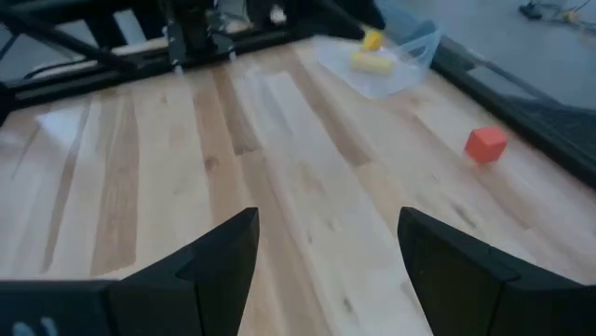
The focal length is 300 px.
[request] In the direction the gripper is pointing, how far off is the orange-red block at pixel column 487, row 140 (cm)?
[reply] 25.4 cm
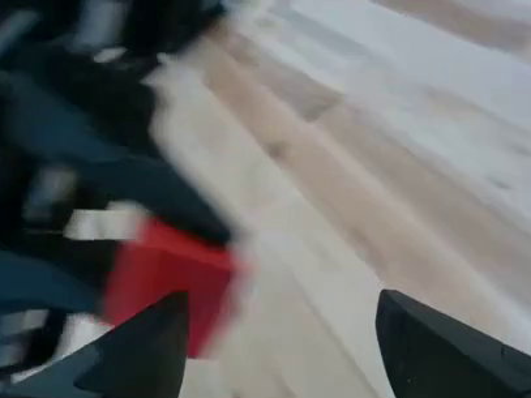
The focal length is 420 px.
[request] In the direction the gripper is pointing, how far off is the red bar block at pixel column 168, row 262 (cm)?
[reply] 0.5 cm
